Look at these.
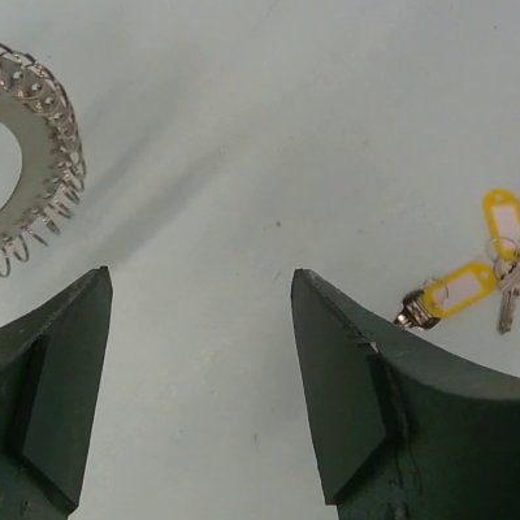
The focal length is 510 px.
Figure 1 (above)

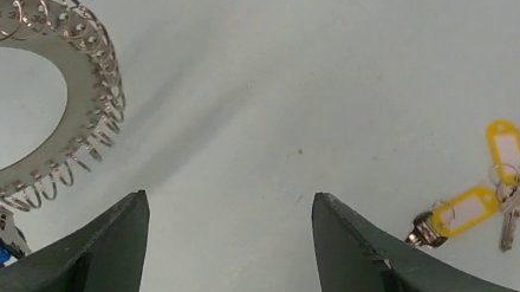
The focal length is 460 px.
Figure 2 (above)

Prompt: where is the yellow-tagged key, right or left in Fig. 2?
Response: right

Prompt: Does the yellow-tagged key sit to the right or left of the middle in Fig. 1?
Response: right

